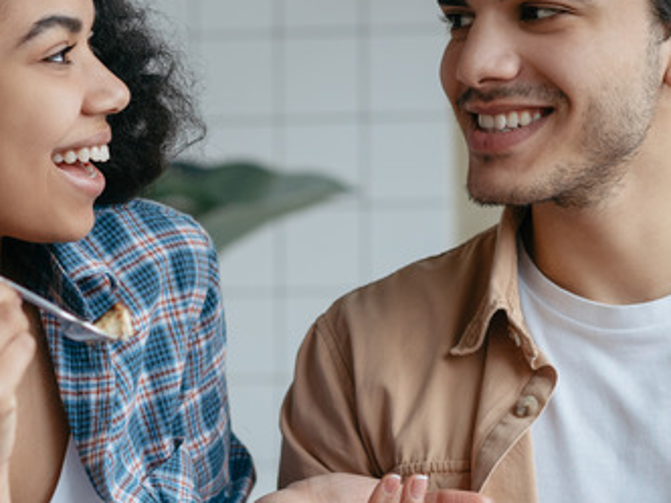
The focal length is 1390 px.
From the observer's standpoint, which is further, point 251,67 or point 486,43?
point 251,67

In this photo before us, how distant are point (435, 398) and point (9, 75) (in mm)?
599

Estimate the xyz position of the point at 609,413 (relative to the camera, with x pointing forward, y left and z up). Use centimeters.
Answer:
(156, -30, -18)

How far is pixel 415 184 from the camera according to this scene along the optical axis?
3.26 meters

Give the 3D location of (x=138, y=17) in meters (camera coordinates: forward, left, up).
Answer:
(1.76, 0.25, 0.30)

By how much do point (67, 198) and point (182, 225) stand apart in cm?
37

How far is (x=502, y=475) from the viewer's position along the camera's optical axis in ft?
5.00

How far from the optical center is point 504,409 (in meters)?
1.55

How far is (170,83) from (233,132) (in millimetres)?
1476

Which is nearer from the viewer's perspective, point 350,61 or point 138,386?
point 138,386

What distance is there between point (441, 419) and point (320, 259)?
1721 mm

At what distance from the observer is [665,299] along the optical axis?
158 cm

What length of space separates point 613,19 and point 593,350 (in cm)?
37

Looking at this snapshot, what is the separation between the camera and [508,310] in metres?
1.59

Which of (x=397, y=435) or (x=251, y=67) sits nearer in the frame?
(x=397, y=435)

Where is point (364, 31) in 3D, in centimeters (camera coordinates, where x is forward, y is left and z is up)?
(323, -7, 51)

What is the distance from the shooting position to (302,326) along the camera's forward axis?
3311 millimetres

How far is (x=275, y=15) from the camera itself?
3253 millimetres

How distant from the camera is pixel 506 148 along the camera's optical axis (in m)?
1.53

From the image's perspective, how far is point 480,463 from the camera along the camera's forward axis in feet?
5.04

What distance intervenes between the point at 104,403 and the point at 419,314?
0.39 meters
